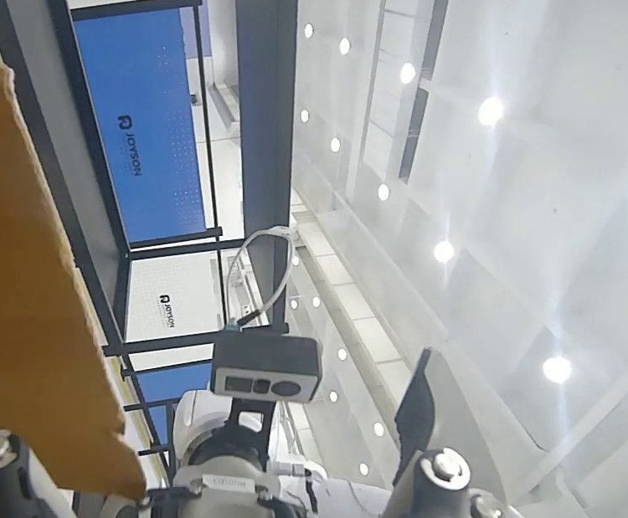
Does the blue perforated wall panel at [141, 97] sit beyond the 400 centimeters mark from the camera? No
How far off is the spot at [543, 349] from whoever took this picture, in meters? Around 4.721 meters
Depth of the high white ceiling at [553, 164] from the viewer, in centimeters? Around 435.2 centimeters
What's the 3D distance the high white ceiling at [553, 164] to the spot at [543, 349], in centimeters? Around 189.1 centimeters
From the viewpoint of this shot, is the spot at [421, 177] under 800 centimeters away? Yes
